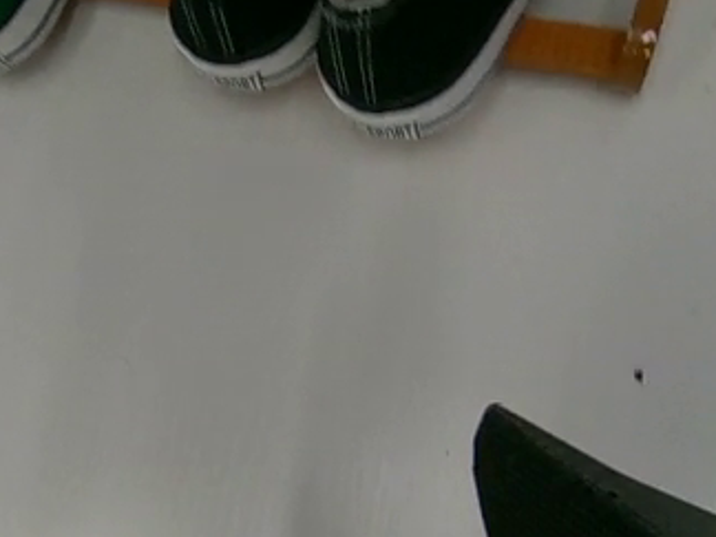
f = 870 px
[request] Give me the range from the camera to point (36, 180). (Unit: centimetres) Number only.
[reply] 40.2
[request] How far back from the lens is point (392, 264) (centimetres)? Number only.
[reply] 36.7
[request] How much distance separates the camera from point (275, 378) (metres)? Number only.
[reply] 0.360
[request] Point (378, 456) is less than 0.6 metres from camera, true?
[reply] Yes
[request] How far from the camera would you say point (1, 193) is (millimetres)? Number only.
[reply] 403
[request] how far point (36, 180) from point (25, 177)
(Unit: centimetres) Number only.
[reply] 0.6
